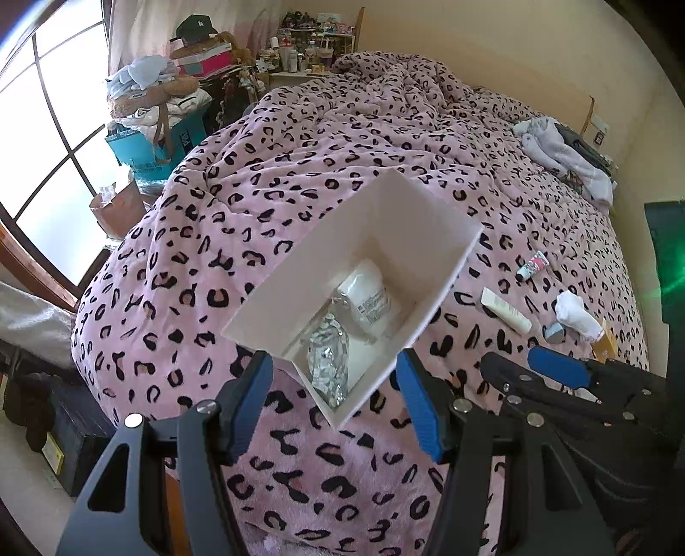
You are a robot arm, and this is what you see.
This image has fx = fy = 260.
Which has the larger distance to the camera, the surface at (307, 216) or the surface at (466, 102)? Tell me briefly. The surface at (466, 102) is the more distant one.
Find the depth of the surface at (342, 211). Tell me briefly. About 205 millimetres from the camera.
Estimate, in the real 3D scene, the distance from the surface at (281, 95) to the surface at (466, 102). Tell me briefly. Roughly 781 millimetres in a straight line.
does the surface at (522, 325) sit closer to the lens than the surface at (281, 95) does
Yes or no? Yes
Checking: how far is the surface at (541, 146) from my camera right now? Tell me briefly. Maybe 689 millimetres.
